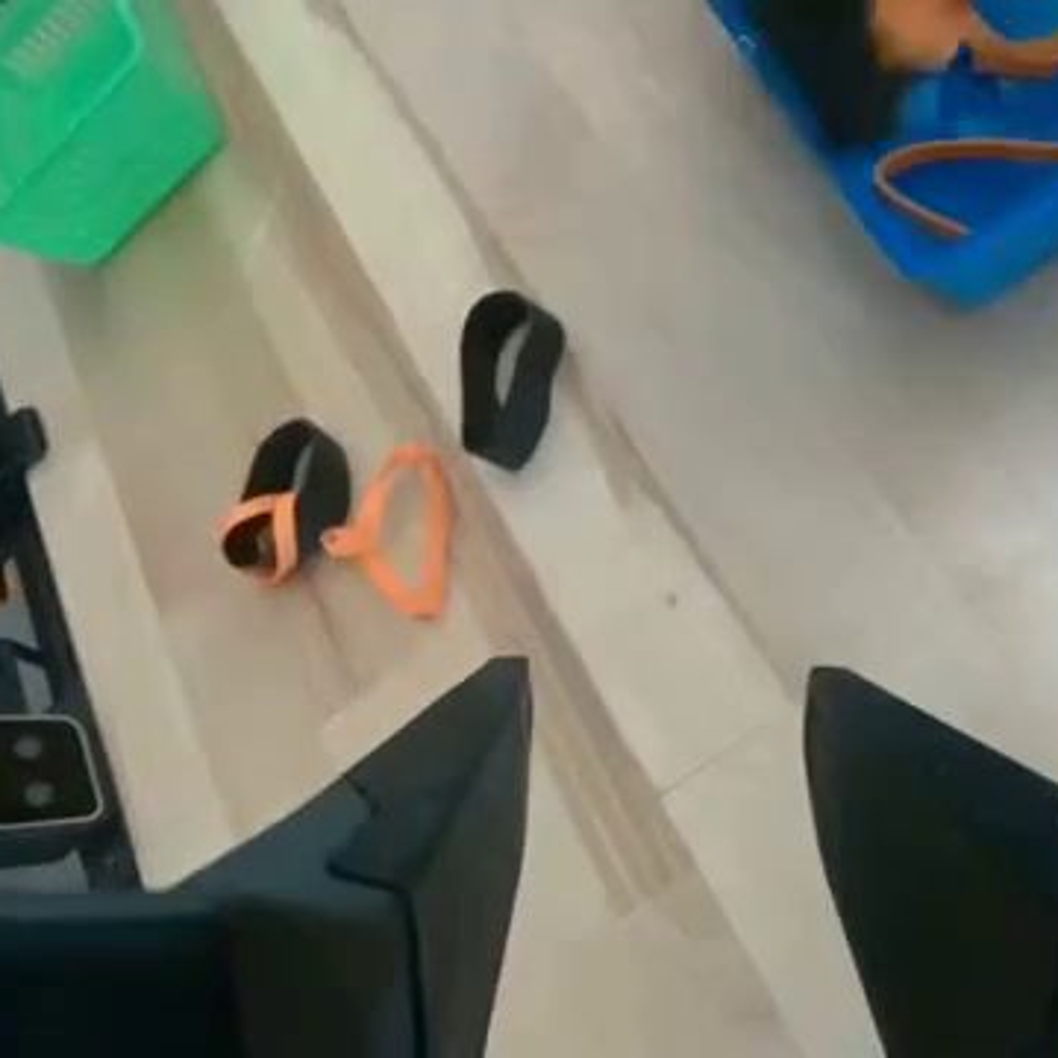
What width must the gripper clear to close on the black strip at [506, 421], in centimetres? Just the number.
2.7
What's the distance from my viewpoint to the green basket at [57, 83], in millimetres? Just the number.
459
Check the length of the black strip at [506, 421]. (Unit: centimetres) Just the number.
5.2
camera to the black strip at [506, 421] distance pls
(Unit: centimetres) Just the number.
28.8
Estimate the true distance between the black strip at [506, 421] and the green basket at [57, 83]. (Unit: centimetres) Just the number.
34.4
